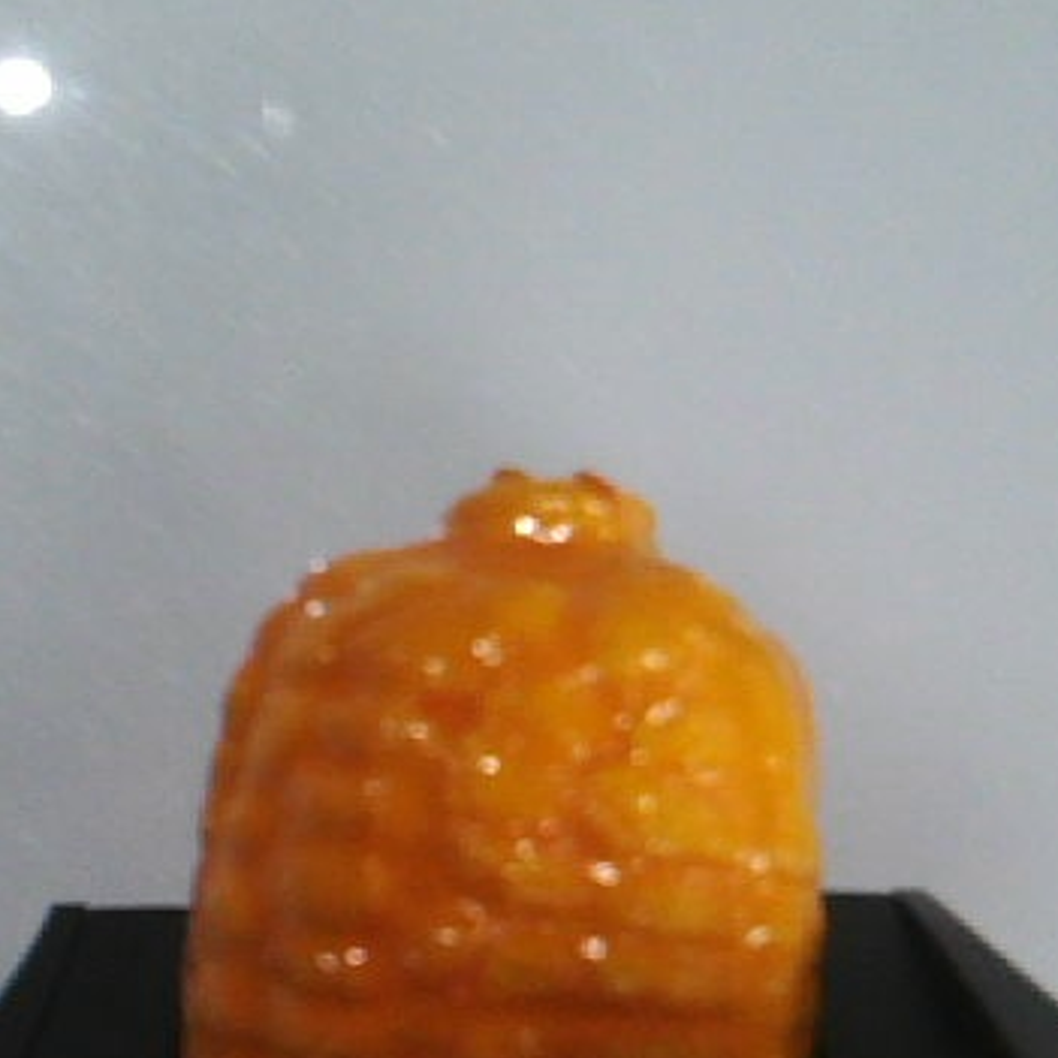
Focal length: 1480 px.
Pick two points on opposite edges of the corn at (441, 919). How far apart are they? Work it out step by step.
Actual size ~ 4.0 cm
Edges: (194, 919), (821, 919)
Apparent size = 821 - 194 = 627 px
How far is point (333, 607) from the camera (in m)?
0.095
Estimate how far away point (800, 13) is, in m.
0.177
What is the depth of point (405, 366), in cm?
16.8
